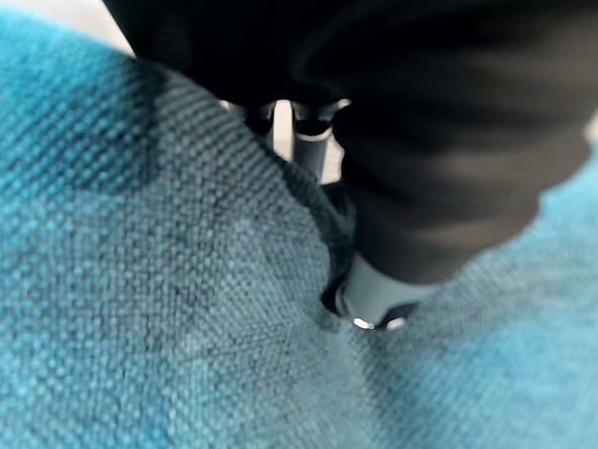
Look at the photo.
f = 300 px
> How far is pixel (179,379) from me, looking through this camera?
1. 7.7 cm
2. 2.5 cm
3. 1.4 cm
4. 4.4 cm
1
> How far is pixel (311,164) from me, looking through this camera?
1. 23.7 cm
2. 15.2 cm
2
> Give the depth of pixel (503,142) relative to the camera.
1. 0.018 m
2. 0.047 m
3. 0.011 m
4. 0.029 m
2
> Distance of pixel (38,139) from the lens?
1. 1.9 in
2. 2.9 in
2
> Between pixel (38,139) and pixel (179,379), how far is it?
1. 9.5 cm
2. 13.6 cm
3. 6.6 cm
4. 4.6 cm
3
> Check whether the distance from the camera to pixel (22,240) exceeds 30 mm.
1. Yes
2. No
1
